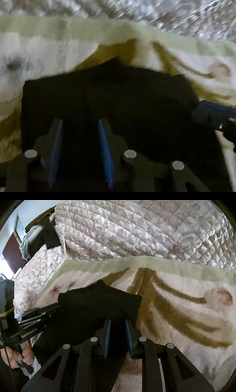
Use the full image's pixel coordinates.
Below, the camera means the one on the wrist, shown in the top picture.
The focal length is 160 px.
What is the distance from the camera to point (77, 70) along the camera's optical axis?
0.191 m

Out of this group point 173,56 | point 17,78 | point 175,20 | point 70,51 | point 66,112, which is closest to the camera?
point 66,112

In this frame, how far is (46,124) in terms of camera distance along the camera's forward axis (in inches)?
4.82

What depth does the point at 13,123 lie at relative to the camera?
0.414 feet

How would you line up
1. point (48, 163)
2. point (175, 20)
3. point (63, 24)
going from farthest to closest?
point (175, 20) > point (63, 24) > point (48, 163)

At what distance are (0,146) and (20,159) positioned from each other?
0.066m

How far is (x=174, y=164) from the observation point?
0.079 metres

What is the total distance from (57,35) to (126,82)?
0.436 ft

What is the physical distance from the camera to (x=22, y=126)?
11.8 cm

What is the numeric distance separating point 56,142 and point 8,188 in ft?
0.154

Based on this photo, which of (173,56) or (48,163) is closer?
(48,163)

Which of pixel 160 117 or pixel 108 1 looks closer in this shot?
pixel 160 117

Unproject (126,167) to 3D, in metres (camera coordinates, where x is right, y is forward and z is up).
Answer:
(0.006, 0.080, -0.038)

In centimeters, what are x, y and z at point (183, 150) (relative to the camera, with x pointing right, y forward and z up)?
(7.3, 16.1, -5.8)

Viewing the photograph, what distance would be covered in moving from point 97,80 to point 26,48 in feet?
0.365

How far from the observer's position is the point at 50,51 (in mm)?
197

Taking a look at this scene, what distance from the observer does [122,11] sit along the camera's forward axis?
0.305 m

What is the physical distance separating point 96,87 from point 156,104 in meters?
0.071

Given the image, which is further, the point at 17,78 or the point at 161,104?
the point at 161,104

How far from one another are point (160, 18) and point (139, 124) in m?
0.290

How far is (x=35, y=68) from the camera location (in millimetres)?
171

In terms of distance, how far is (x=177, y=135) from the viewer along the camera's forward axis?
0.551 feet

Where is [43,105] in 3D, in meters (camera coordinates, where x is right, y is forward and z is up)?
(-0.064, 0.130, -0.009)
